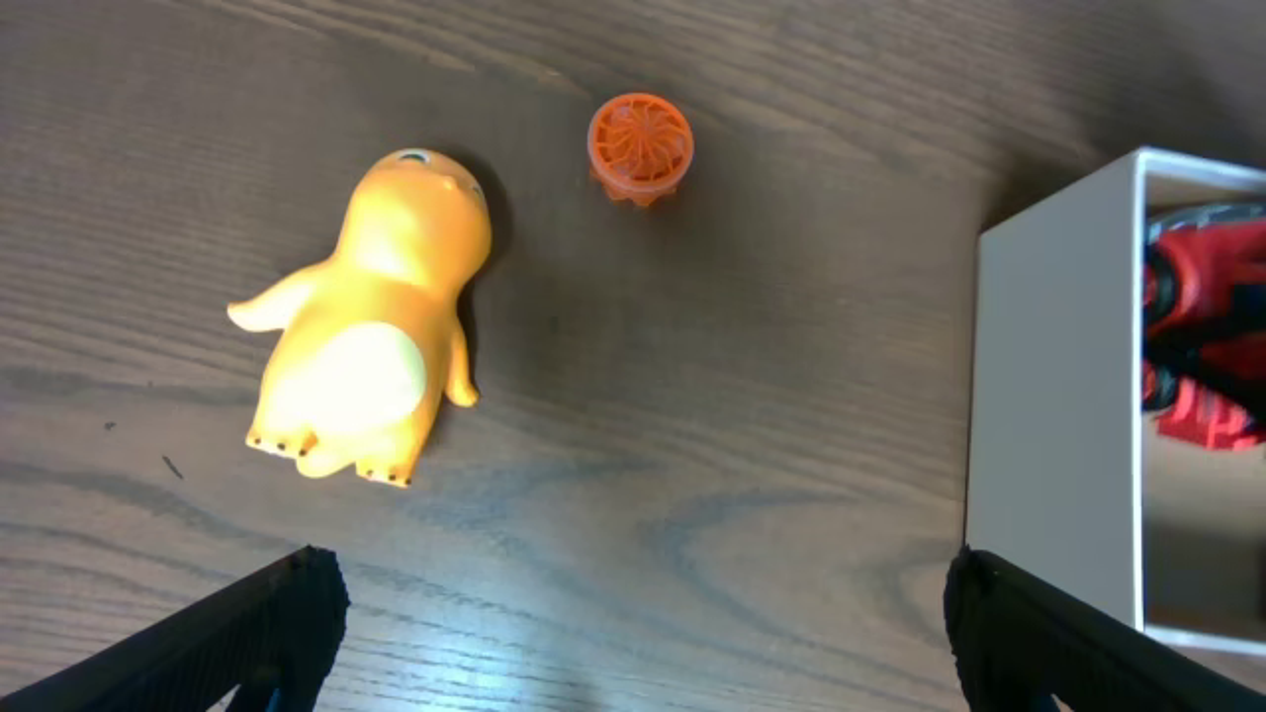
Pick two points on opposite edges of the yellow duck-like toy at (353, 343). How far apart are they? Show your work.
True size ≈ 11.5 cm
Opposite edges: (343, 467), (367, 175)
Apparent size = √((367 − 343)² + (467 − 175)²) = 293 px
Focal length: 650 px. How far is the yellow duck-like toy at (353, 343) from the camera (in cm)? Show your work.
Distance from the camera = focal length × true size ÷ apparent size = 650 × 11.5 ÷ 293 = 25.5 cm
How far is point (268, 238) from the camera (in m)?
0.30
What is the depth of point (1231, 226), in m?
0.27
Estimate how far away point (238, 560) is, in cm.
28.1
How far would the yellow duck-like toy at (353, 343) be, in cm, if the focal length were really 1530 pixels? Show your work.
Distance from the camera = focal length × true size ÷ apparent size = 1530 × 11.5 ÷ 293 = 60.1 cm
